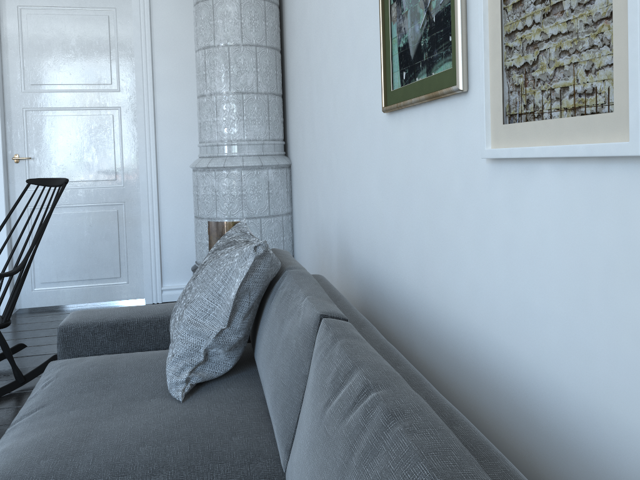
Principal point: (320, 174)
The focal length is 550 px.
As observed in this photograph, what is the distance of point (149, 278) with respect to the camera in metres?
4.14

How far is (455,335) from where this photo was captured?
137 centimetres

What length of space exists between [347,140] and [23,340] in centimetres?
251

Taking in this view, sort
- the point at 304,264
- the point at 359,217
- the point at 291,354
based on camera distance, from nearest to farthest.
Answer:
the point at 291,354
the point at 359,217
the point at 304,264

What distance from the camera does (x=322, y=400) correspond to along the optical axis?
101 cm

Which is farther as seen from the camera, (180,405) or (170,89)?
(170,89)

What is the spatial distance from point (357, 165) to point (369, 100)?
11.8 inches

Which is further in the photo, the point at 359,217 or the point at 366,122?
the point at 359,217

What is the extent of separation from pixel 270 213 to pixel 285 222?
15 cm

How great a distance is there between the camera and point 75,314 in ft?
7.09

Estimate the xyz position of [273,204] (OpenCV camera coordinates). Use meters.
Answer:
(-0.31, 0.20, 3.69)

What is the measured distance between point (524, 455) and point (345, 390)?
42 centimetres

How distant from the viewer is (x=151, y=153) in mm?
4120

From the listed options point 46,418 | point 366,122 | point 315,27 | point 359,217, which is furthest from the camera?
point 315,27

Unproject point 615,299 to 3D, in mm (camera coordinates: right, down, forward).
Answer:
(440, 186, 821)

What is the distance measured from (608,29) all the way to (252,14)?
3.08 m

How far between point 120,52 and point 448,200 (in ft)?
11.3

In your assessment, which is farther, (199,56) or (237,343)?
(199,56)

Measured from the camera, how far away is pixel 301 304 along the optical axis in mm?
1445

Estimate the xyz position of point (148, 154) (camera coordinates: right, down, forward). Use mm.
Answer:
(-1282, -152, 4111)

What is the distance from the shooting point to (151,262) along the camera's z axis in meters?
4.14

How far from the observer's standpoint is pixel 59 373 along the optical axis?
6.09ft

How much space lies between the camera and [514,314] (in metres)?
1.10
